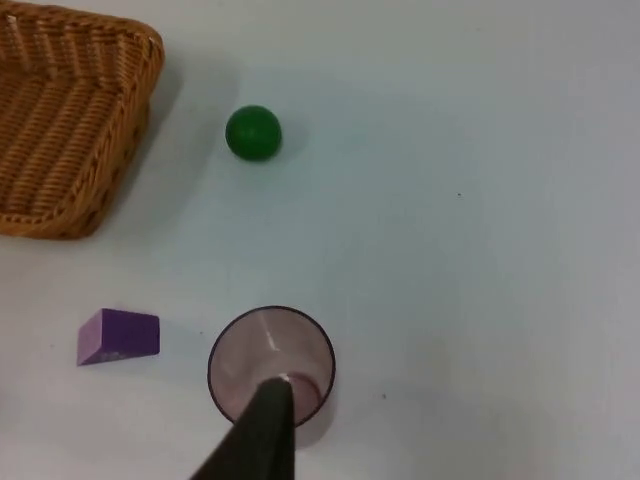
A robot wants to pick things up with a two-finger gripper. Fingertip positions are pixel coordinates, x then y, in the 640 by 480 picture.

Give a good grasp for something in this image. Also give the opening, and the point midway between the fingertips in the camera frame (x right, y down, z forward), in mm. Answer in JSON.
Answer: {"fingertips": [[209, 148], [302, 137]], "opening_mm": 77, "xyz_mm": [-52, -94, 502]}

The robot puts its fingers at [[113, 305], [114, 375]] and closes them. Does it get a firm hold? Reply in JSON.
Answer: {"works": true}

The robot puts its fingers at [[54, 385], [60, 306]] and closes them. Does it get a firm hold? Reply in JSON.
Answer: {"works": false, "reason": "misses"}

